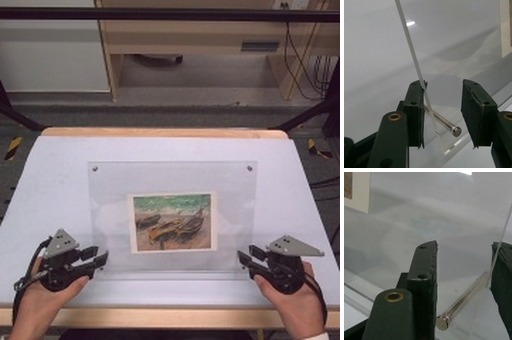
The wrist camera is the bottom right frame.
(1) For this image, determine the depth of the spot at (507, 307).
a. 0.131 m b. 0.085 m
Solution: b. 0.085 m
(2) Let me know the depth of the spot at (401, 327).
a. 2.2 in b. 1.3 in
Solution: a. 2.2 in
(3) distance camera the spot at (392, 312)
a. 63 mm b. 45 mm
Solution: a. 63 mm
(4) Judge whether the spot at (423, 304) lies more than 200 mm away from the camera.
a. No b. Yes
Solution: a. No
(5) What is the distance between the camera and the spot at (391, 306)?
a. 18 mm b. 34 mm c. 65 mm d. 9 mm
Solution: c. 65 mm
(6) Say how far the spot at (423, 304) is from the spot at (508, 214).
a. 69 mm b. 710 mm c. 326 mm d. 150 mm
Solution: d. 150 mm
